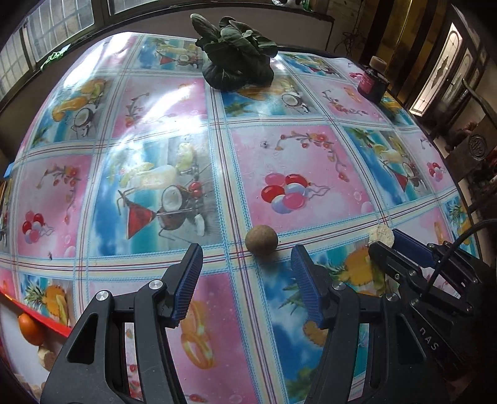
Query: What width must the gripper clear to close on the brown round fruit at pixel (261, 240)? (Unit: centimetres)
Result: 2.3 centimetres
